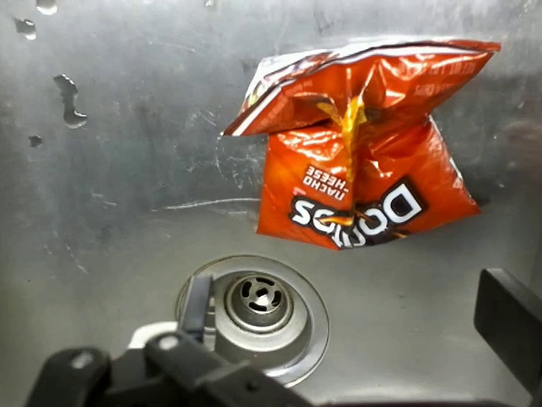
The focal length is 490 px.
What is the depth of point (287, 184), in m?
0.274
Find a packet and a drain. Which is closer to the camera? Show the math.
Packet: pixel (364, 182), depth: about 25.6 cm
Drain: pixel (268, 324), depth: about 39.3 cm
Compare the depths: 25.6 < 39.3
Closer: packet
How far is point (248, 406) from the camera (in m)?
0.086
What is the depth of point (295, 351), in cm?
38.0
